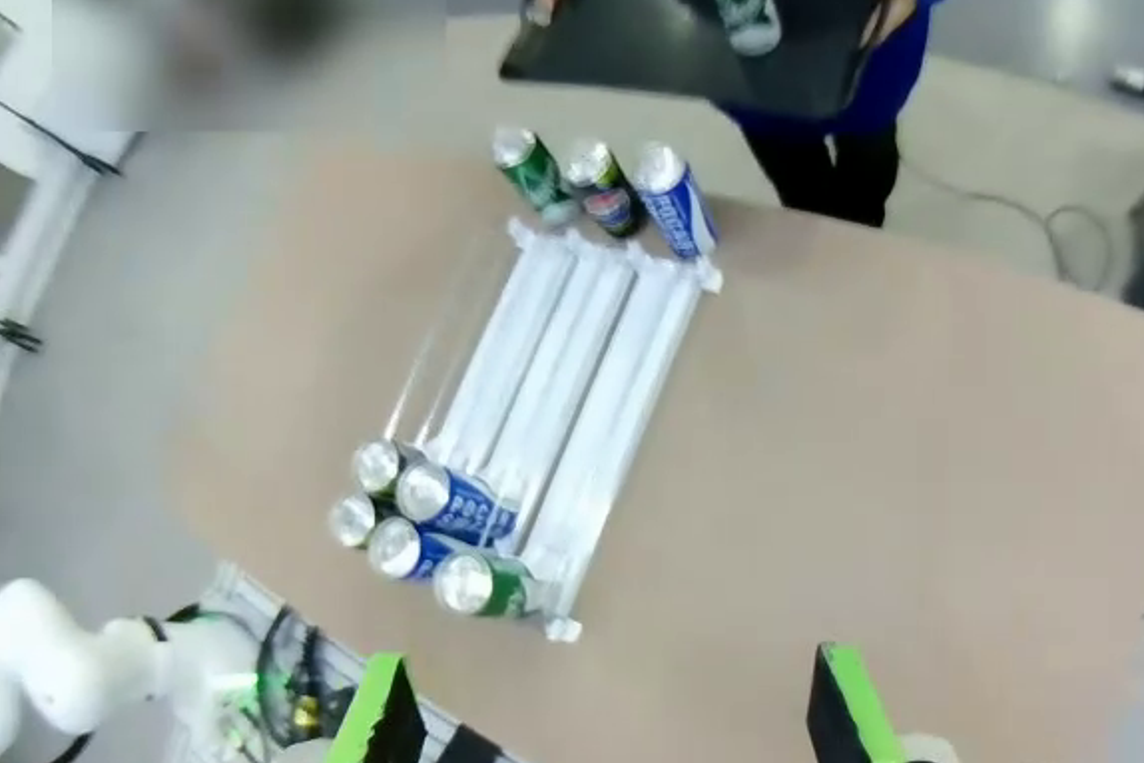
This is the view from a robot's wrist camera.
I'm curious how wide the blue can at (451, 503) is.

2.0 inches

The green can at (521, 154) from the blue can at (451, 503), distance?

13.2 inches

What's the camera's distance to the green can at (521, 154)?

25.7 inches

